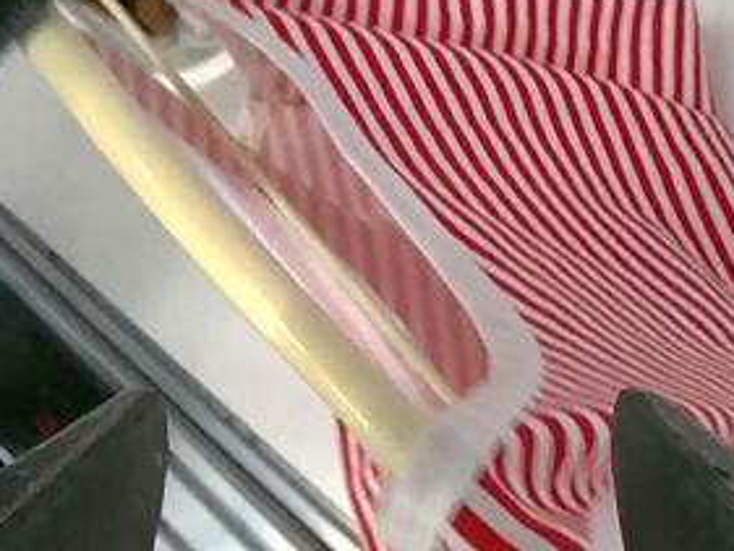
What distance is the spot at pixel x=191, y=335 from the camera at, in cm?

56.4

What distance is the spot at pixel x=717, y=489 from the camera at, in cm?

10.2

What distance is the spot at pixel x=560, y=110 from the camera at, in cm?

38.5

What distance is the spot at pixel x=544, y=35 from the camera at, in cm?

40.5

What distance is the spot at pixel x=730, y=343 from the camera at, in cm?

33.7

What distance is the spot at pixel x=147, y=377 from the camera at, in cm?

57.6

